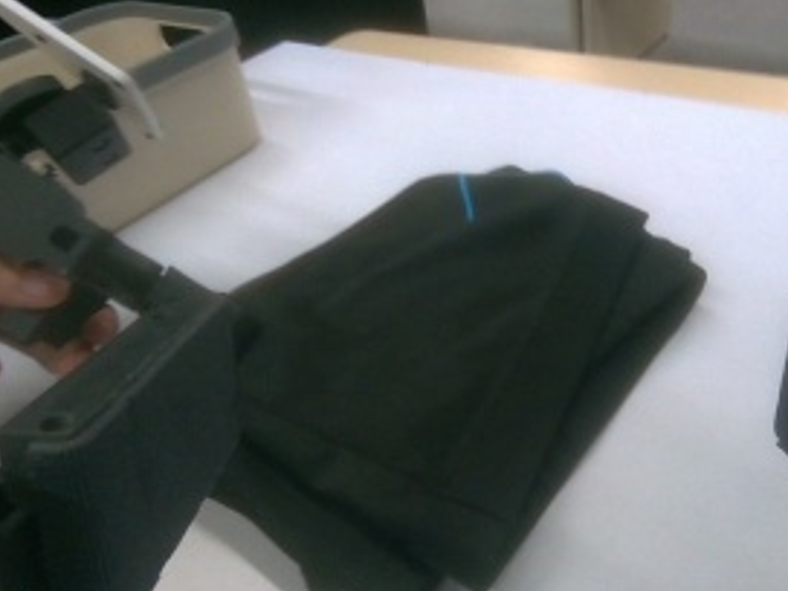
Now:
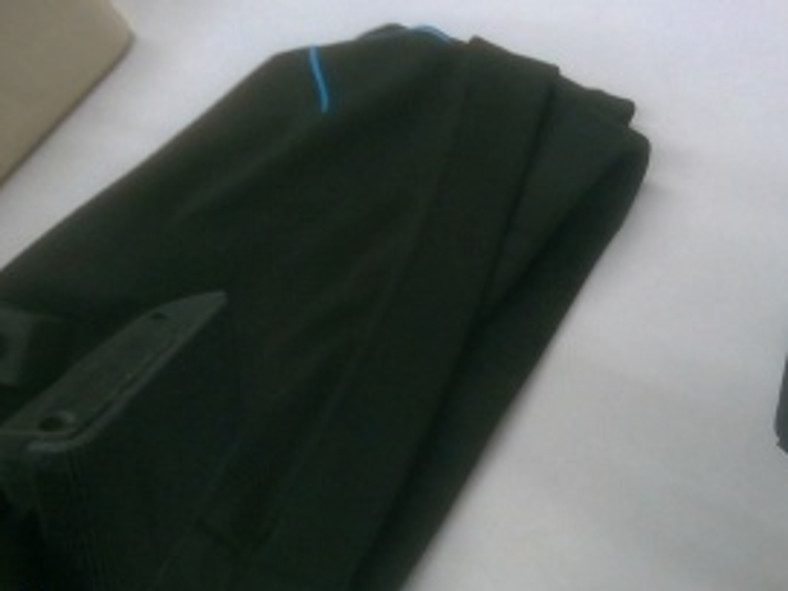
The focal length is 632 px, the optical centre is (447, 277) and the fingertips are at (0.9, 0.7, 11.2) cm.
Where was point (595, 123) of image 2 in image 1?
[671, 255]
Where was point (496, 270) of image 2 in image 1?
[601, 337]
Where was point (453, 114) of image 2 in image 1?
[574, 233]
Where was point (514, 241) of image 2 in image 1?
[614, 321]
